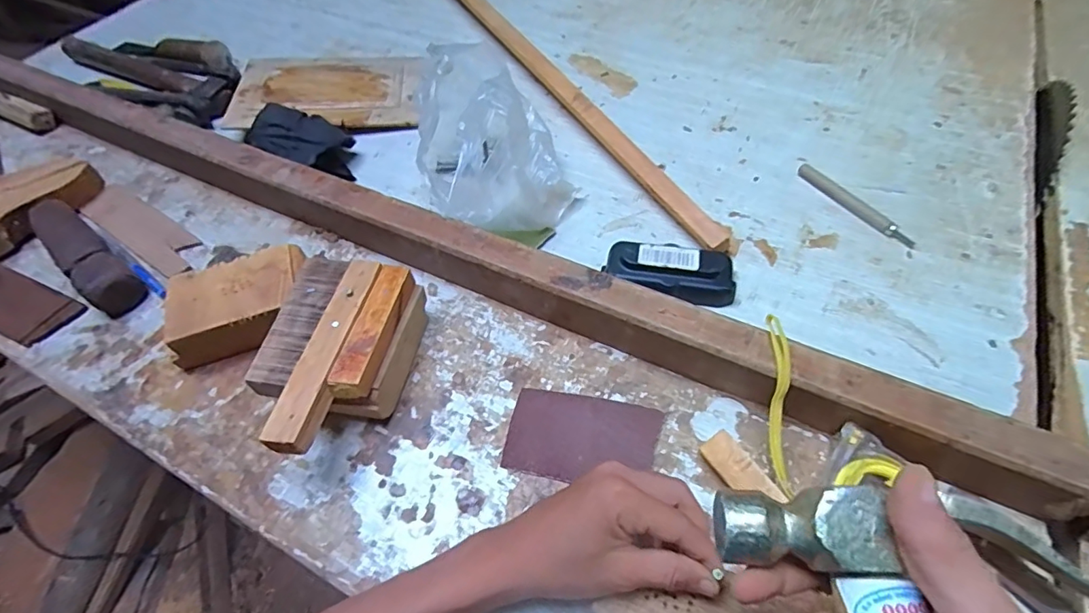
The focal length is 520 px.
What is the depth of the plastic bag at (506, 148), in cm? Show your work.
Opposite edges: (431, 43), (518, 232)
Real size ≈ 19.4 cm
Size in the image = √((518 − 431)² + (232 − 43)²) = 208 px
Depth = focal length × real size ÷ size in the image = 520 × 19.4 ÷ 208 = 48.5 cm
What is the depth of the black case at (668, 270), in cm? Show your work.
Opposite edges: (603, 267), (736, 285)
Real size ≈ 11.5 cm
Size in the image = √((736 − 603)² + (285 − 267)²) = 134 px
Depth = focal length × real size ÷ size in the image = 520 × 11.5 ÷ 134 = 44.6 cm
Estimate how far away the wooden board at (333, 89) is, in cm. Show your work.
Opposite edges: (233, 94), (415, 92)
Real size ≈ 22.3 cm
Size in the image = √((415 − 233)² + (94 − 92)²) = 182 px
Depth = focal length × real size ÷ size in the image = 520 × 22.3 ÷ 182 = 63.7 cm
